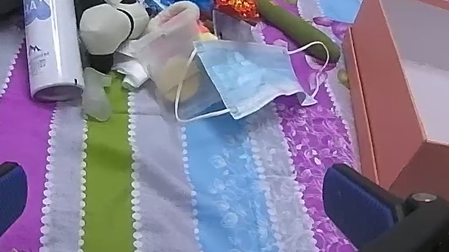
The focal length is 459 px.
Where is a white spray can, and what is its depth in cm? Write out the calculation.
Pixel: (50, 21)
Edges: (24, 17), (74, 11)
Size in the image = sqrt((74 - 24)^2 + (17 - 11)^2) = 50 px
True size: about 5.8 cm
Depth = focal length * true size / size in the image = 459 * 5.8 / 50 = 53.2 cm
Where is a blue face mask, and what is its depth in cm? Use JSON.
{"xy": [244, 75], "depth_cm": 50.1}
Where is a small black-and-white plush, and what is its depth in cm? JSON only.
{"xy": [116, 24], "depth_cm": 52.9}
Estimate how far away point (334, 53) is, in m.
0.617
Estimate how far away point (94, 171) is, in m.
0.424
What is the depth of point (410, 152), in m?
0.374
